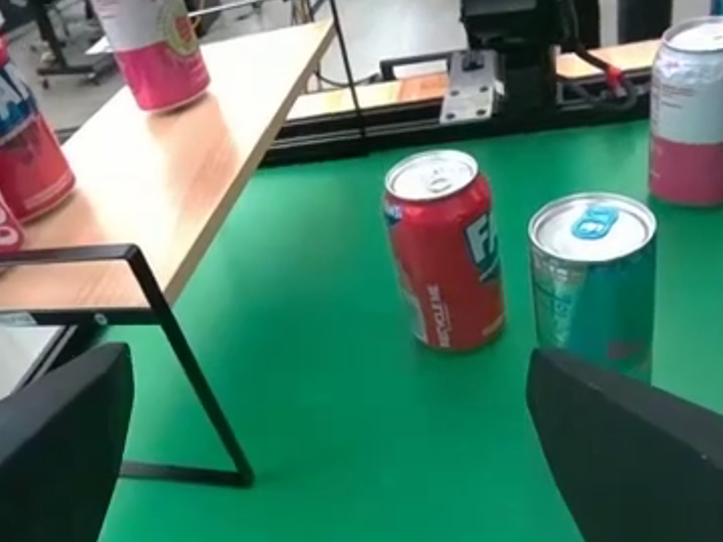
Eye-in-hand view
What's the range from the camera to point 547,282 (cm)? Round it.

~31 centimetres.

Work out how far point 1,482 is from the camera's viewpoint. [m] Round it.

~0.06 metres.

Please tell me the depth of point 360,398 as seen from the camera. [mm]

~434 millimetres.

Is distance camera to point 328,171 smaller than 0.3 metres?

No.

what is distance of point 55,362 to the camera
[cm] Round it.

~51 centimetres.

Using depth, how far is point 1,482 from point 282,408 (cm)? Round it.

~39 centimetres.

